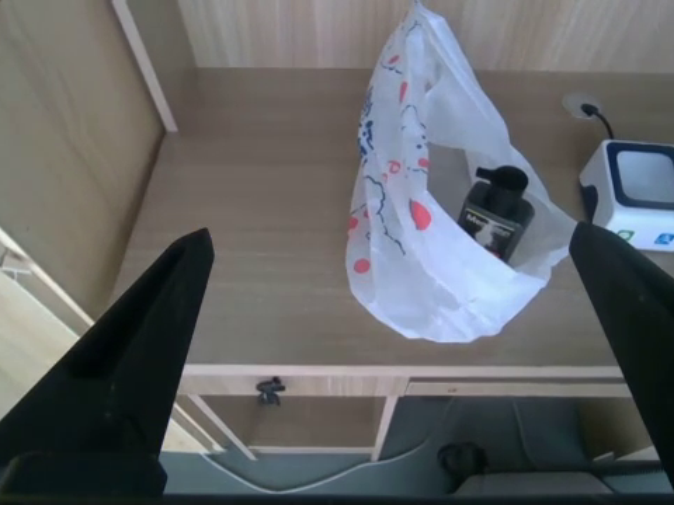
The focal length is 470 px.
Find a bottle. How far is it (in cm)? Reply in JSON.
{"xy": [497, 212], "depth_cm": 43.6}
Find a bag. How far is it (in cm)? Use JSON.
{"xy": [438, 289], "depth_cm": 43.2}
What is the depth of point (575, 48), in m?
0.692
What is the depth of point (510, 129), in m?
0.655
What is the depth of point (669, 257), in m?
0.537
